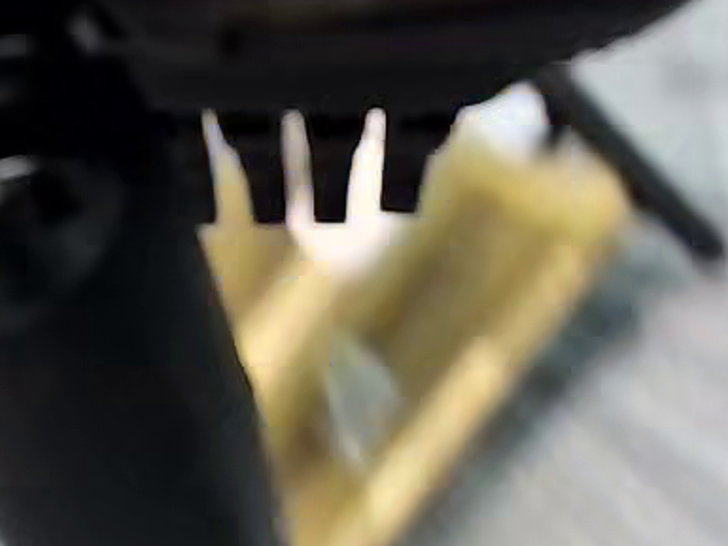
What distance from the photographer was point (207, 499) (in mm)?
83

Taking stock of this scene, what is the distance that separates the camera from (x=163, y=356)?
0.226 feet

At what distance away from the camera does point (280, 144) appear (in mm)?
106

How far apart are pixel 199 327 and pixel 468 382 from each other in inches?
18.47

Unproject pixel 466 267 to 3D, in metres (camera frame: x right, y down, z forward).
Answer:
(0.103, -0.007, 0.592)

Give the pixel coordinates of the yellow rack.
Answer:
(483, 348)

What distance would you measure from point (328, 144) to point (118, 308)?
0.185 feet

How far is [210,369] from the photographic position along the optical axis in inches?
3.01

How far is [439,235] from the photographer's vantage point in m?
0.625

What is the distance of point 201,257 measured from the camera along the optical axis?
0.242 feet

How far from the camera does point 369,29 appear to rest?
5.3 centimetres

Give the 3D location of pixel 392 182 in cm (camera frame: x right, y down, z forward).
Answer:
(0.6, -2.0, 12.4)

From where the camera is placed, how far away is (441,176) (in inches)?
24.34

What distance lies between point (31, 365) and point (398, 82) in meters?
0.052
